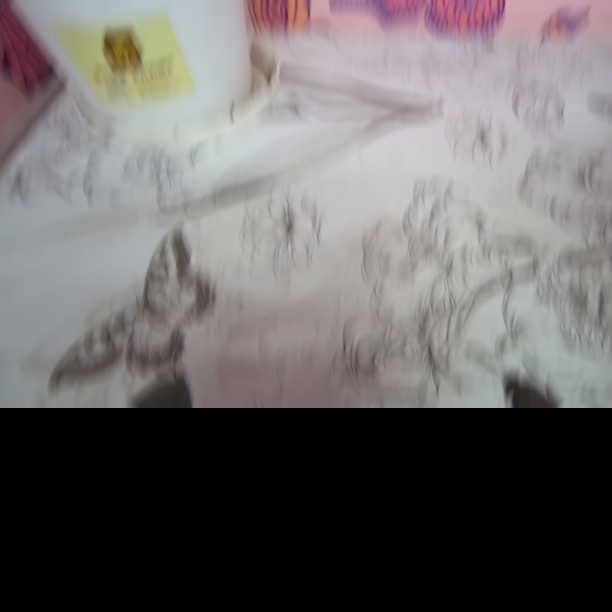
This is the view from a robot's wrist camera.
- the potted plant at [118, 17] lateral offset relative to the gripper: 12 centimetres to the left
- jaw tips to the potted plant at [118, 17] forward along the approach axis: 14 centimetres
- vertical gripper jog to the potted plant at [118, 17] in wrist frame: 9 centimetres up
